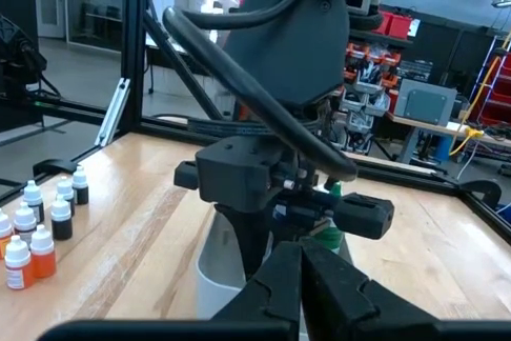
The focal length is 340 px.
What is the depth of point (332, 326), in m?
0.07
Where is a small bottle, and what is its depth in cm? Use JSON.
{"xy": [1, 232], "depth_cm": 30.9}
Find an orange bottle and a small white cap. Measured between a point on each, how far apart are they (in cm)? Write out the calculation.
Orange bottle: pixel (43, 251), depth: about 29.9 cm
Small white cap: pixel (80, 183), depth: about 41.7 cm
Difference in the image plane: about 7.0 cm
Depth difference = 41.7 - 29.9 = 11.8 cm
Straight-line distance = sqrt(difference in the image plane^2 + depth difference^2) = sqrt(7.0^2 + 11.8^2) = 13.7 cm
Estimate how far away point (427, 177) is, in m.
0.77
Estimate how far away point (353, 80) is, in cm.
215.7
